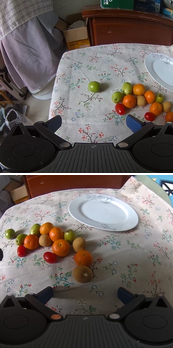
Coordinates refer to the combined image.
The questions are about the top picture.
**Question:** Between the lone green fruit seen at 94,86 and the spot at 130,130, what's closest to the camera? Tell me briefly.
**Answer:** The spot at 130,130, by the look of it.

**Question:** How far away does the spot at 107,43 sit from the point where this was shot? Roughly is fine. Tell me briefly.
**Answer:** 384 millimeters.

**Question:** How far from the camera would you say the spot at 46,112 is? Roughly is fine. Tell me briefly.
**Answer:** Around 613 millimeters.

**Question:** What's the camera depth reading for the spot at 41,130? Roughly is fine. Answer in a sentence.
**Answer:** I'd say 77 millimeters.

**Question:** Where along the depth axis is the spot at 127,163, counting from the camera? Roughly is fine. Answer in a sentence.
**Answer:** That's 39 millimeters.

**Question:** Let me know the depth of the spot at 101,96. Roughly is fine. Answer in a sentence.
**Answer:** I'd estimate 250 millimeters.

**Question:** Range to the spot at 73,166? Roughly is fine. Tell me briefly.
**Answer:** Estimated at 39 millimeters.

